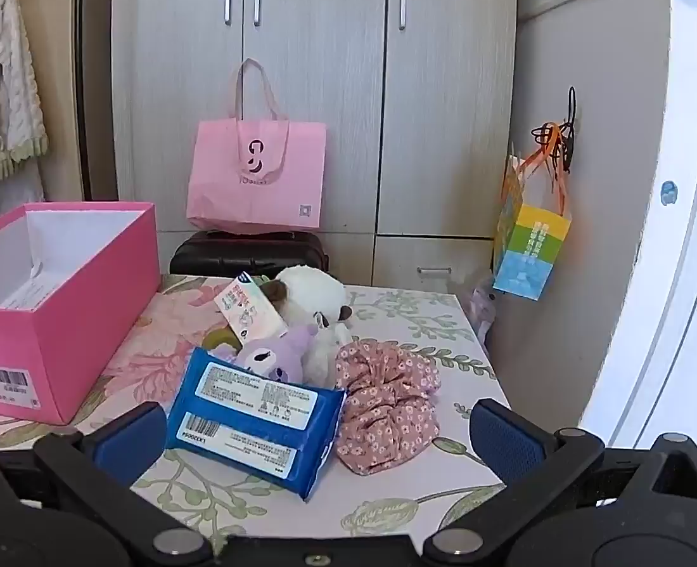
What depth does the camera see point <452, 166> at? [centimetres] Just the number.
118.6
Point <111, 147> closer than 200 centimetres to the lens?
yes
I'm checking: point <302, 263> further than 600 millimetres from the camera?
yes
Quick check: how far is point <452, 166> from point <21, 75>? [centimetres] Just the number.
118.3
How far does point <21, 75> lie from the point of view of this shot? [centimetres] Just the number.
93.8
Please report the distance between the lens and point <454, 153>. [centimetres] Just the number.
117.0
